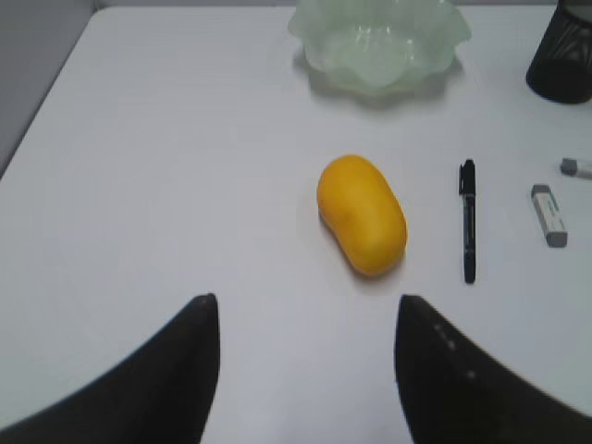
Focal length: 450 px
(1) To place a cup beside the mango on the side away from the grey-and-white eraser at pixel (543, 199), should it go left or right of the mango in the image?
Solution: Left
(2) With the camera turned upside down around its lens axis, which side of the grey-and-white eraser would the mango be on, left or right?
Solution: Right
